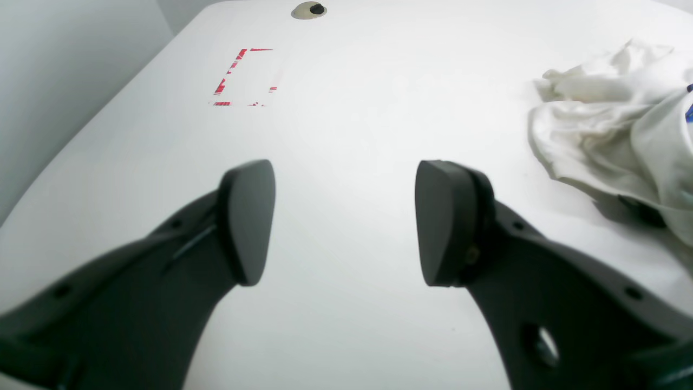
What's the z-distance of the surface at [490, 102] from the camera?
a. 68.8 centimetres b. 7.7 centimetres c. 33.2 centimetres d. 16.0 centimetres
c

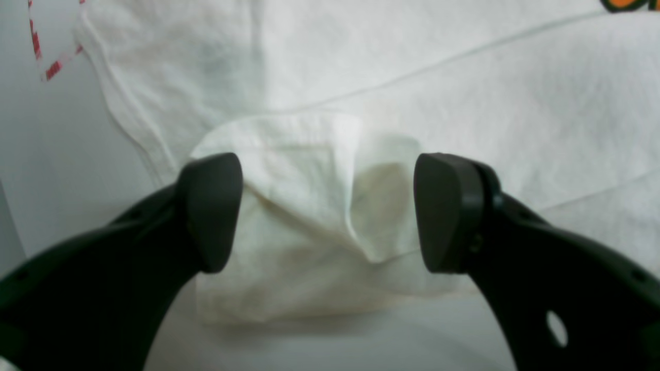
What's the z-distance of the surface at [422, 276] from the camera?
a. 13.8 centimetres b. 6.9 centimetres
a

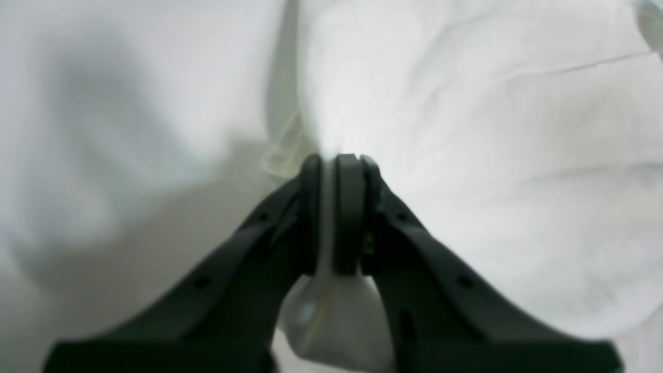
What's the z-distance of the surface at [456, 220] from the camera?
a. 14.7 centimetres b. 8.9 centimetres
a

